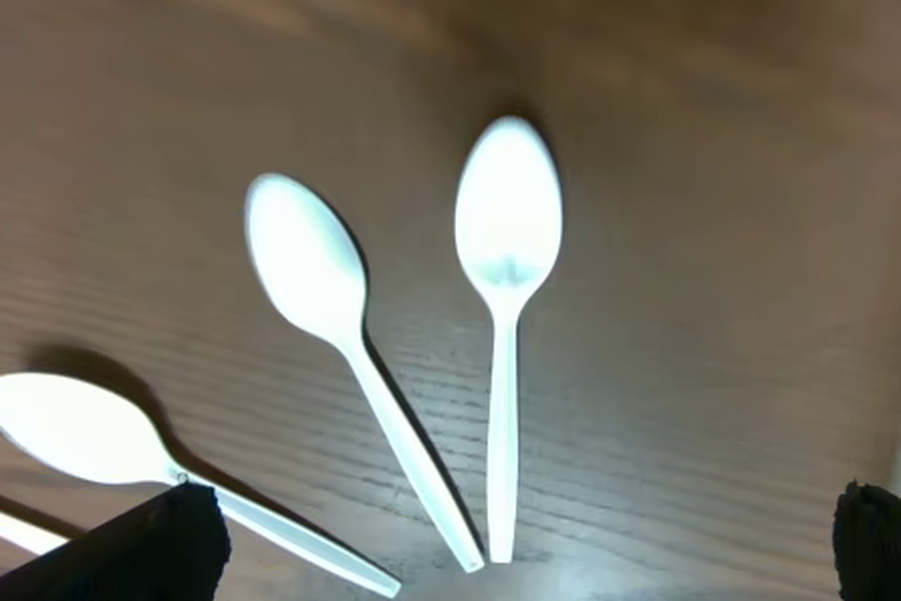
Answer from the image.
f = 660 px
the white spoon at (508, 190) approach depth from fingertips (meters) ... 0.15
